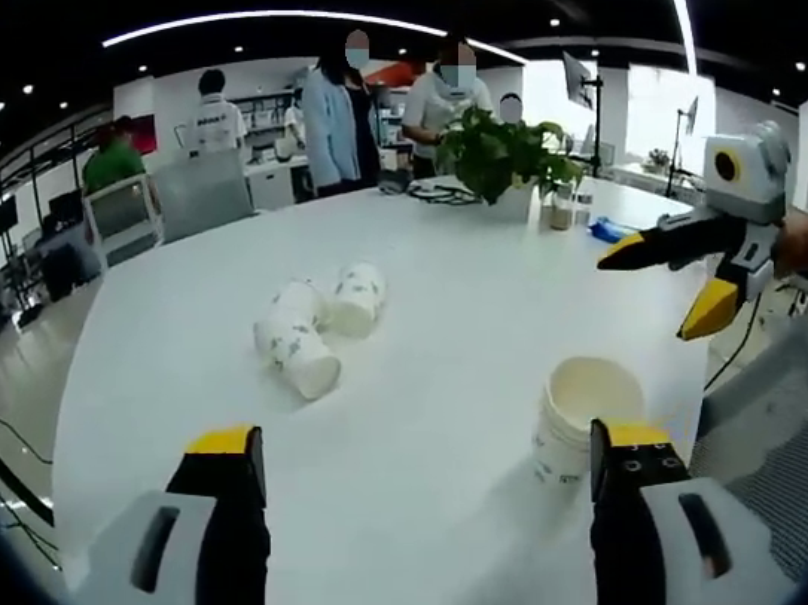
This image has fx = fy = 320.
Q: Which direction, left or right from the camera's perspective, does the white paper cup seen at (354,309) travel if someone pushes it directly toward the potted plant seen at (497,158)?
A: Right
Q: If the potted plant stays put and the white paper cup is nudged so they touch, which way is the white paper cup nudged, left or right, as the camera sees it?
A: Right
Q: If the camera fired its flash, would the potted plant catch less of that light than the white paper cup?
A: Yes
